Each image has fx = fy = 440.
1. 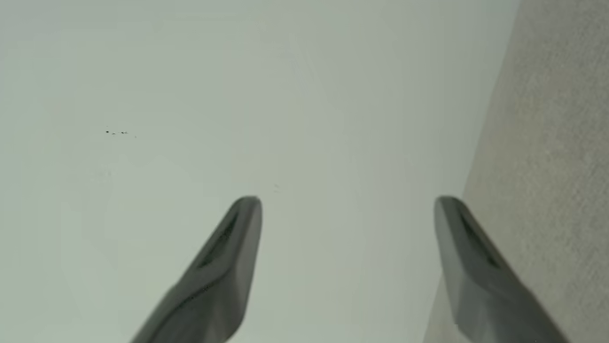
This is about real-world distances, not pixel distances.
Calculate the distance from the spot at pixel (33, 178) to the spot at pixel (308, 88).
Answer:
49.9 cm.
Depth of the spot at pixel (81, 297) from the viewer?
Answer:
95.2 cm.
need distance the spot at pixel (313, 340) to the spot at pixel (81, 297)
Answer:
50.8 cm.
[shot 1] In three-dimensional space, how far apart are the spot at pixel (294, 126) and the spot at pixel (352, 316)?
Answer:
47.1 cm.
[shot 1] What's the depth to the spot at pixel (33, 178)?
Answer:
76.1 cm.
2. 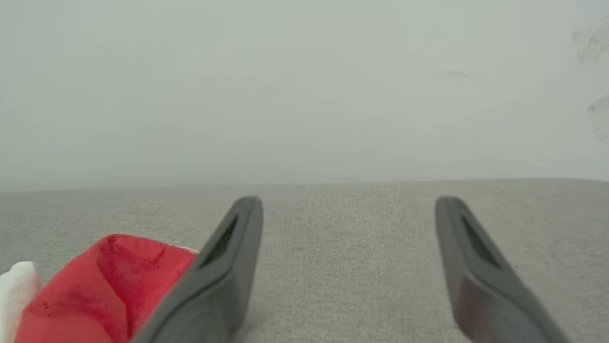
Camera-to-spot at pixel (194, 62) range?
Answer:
59.5 cm.
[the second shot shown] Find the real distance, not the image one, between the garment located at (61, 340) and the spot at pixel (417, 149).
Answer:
51.0 cm.
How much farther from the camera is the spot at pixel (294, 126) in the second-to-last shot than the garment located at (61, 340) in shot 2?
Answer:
46.6 cm.
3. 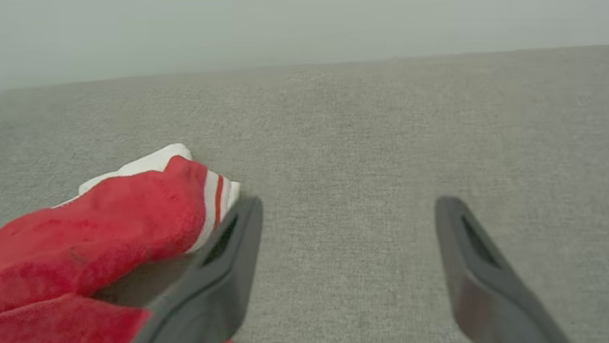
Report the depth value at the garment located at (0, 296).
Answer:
19.4 cm.
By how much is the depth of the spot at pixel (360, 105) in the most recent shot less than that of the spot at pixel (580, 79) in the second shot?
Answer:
18.7 cm.
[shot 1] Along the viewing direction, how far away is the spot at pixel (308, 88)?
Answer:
62.6 cm.
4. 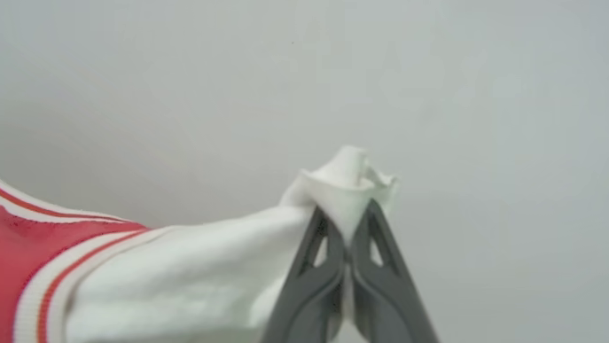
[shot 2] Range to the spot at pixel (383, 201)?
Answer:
41.7 cm.
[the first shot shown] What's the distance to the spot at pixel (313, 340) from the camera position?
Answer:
97.8 cm.
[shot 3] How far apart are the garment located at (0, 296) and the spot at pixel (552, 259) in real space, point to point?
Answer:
26.8 cm.
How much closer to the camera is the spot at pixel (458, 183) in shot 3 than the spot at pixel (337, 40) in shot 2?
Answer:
29.0 cm.
